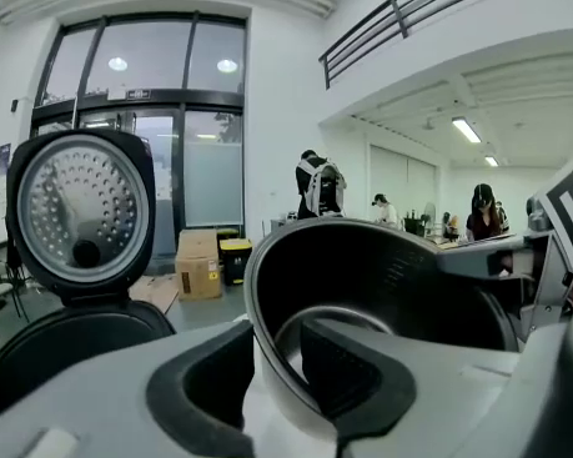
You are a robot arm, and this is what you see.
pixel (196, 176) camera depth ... 8.2 feet
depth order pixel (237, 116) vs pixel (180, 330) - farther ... pixel (237, 116)
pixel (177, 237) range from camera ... 8.1 feet
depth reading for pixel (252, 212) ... 8.7 feet
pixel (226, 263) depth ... 7.3 feet
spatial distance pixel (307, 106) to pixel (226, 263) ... 8.8 feet
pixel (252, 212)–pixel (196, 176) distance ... 3.2 feet
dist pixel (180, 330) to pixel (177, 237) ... 4.9 feet
